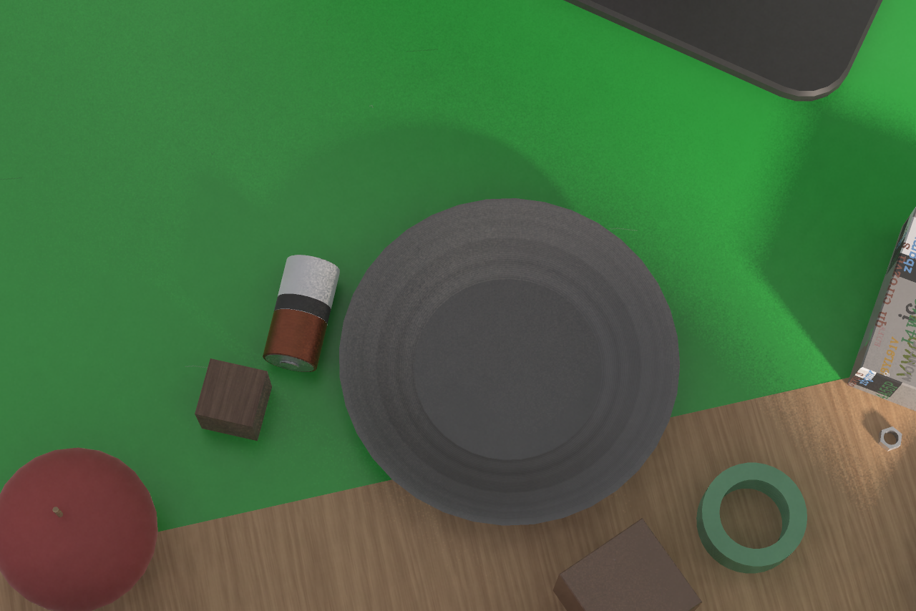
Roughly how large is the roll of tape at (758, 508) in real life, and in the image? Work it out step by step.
Real size ≈ 5.1 cm
Opposite edges: (717, 561), (786, 474)
Apparent size = √((786 − 717)² + (561 − 474)²) = 111 px
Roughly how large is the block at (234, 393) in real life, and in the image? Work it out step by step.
Real size ≈ 3.2 cm
Opposite edges: (225, 433), (241, 366)
Apparent size = √((241 − 225)² + (433 − 366)²) = 69 px
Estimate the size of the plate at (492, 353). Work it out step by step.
Real size ≈ 15.8 cm
Opposite edges: (358, 286), (660, 437)
Apparent size = √((660 − 358)² + (437 − 286)²) = 338 px
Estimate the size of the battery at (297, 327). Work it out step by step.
Real size ≈ 5.4 cm
Opposite edges: (287, 369), (316, 257)
Apparent size = √((316 − 287)² + (369 − 257)²) = 116 px
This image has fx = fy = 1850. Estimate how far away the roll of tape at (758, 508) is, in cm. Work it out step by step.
Depth = focal length × real size ÷ apparent size = 1850 × 5.1 ÷ 111 = 85.0 cm
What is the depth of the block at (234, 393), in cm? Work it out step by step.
Depth = focal length × real size ÷ apparent size = 1850 × 3.2 ÷ 69 = 85.8 cm
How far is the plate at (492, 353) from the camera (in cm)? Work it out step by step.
Depth = focal length × real size ÷ apparent size = 1850 × 15.8 ÷ 338 = 86.5 cm
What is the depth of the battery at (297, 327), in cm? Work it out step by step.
Depth = focal length × real size ÷ apparent size = 1850 × 5.4 ÷ 116 = 86.1 cm
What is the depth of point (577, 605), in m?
0.813
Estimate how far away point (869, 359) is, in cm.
85.5
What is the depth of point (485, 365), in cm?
87.9
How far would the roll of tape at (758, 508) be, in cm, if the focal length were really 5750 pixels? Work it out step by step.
Depth = focal length × real size ÷ apparent size = 5750 × 5.1 ÷ 111 = 264.2 cm
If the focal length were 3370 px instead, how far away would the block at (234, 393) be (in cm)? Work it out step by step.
Depth = focal length × real size ÷ apparent size = 3370 × 3.2 ÷ 69 = 156.3 cm
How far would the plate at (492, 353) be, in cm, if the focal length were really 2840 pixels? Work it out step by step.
Depth = focal length × real size ÷ apparent size = 2840 × 15.8 ÷ 338 = 132.8 cm
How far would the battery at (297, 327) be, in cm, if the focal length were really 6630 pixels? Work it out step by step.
Depth = focal length × real size ÷ apparent size = 6630 × 5.4 ÷ 116 = 308.6 cm
